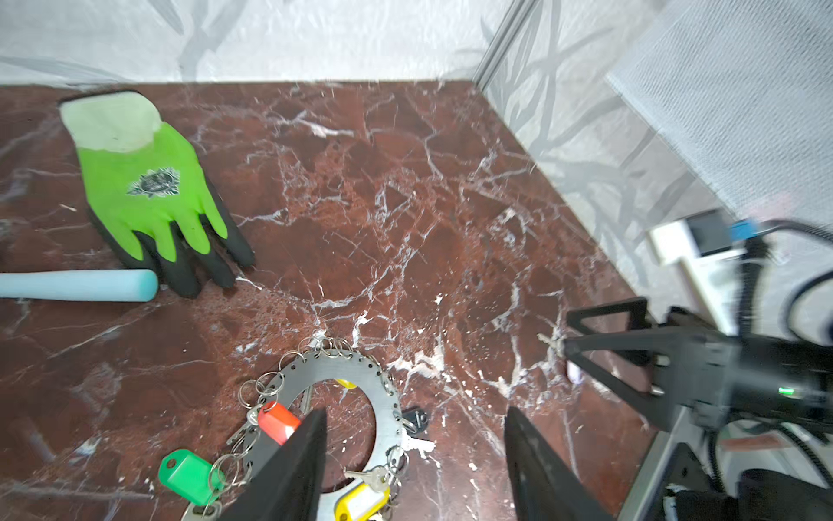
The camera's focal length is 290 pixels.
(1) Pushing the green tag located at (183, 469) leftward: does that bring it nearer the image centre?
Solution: No.
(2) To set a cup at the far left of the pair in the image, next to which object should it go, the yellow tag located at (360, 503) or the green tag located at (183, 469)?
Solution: The green tag.
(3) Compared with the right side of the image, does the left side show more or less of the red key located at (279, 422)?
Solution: More.
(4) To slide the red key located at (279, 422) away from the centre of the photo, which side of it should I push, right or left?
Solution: Right.
